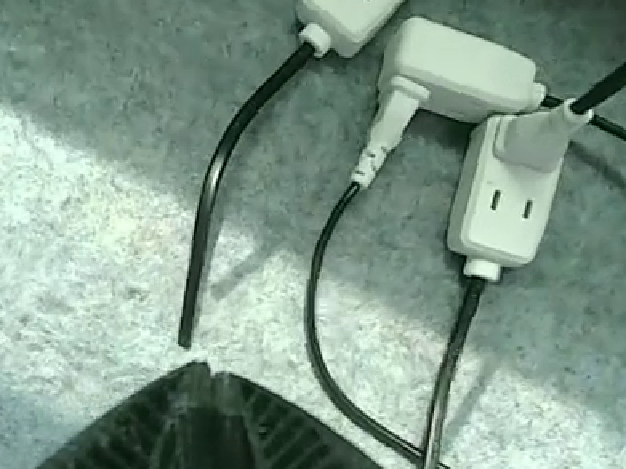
The image puts the white block at pixel (458, 68) at a depth of 10 inches.
Judging by eye, pixel (295, 56) is 10 inches from the camera.
The distance from the camera to pixel (317, 397) is 10 inches.
Of pixel (621, 47) and pixel (170, 348), the lower depth value goes to pixel (170, 348).
Along the camera's viewing axis, pixel (541, 242) is 11 inches out.
Pixel (410, 125) sits 11 inches from the camera.
As the crow flies, the white block at pixel (458, 68) to pixel (621, 47) is 3 inches.
The distance from the camera to pixel (469, 301) is 10 inches.
